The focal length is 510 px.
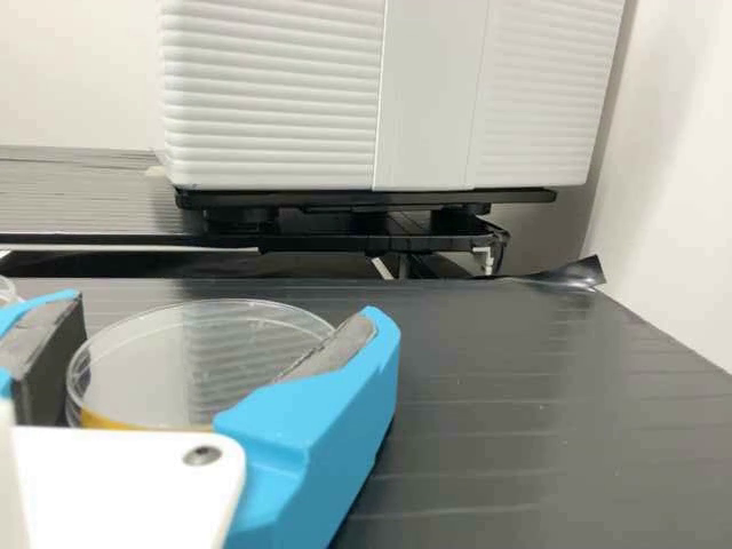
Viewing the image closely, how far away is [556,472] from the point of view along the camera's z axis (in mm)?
135

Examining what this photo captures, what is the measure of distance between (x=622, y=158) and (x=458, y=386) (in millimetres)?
299

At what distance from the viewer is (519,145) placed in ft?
1.19

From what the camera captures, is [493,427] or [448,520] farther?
[493,427]

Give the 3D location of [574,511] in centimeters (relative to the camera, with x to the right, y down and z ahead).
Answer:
(4.9, 5.6, 12.2)

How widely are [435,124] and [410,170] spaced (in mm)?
34

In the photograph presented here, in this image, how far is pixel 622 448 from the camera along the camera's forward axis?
0.476 feet

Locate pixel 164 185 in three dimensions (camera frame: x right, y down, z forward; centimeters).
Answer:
(-21.3, -9.4, 54.7)

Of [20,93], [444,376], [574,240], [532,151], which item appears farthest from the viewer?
[20,93]

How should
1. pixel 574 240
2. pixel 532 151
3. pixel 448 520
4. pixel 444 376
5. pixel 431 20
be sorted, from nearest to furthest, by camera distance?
pixel 448 520 → pixel 444 376 → pixel 431 20 → pixel 532 151 → pixel 574 240

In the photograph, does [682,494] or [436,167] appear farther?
[436,167]

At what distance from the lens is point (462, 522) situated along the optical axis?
118mm

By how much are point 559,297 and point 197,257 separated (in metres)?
0.26

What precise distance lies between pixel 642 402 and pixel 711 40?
0.897 feet

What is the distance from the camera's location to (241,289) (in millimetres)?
257

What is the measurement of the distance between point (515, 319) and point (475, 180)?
16.0 cm

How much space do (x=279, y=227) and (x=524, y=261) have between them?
0.25 metres

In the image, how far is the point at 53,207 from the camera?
1.387 ft

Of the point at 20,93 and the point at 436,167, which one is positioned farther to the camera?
the point at 20,93

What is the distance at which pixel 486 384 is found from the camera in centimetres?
17.4

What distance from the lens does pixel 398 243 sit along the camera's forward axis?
0.39 meters

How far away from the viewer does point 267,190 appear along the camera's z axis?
0.32m

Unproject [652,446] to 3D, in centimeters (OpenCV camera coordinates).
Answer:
(8.1, 4.9, 14.7)
